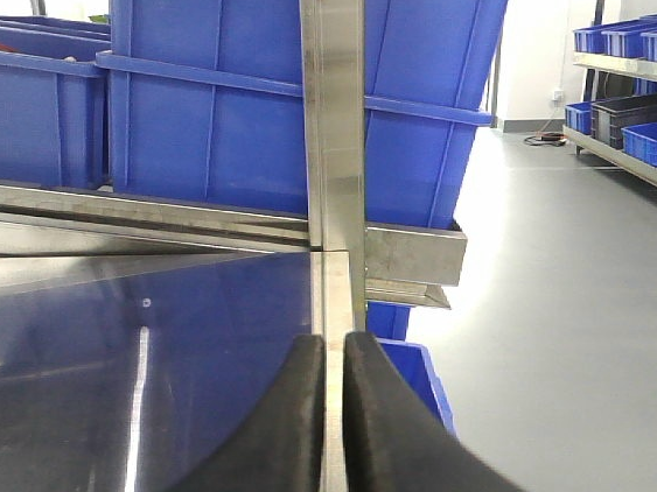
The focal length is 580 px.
Q: What distance is the steel post @ (333, 111) from the camera at in cm?
A: The distance between the lens and the steel post @ (333, 111) is 60.5 centimetres.
Q: What distance is the spot at pixel (49, 93) from the camera at in cm?
A: The distance between the lens and the spot at pixel (49, 93) is 70.0 centimetres.
Q: What distance is the spot at pixel (56, 259) from the camera at in cm?
A: The distance between the lens and the spot at pixel (56, 259) is 66.1 centimetres.
Q: What distance is the spot at pixel (516, 269) from the camera at in cm?
A: The distance between the lens and the spot at pixel (516, 269) is 250.1 centimetres.
Q: What distance is the spot at pixel (221, 171) from the camera at in cm?
A: The distance between the lens and the spot at pixel (221, 171) is 73.4 centimetres.
Q: What distance is the spot at pixel (536, 212) from the camera at in cm?
A: The distance between the lens and the spot at pixel (536, 212) is 320.2 centimetres.
Q: Would you say the spot at pixel (592, 462) is behind the spot at pixel (517, 342), depth-wise, from the camera's view?
A: No
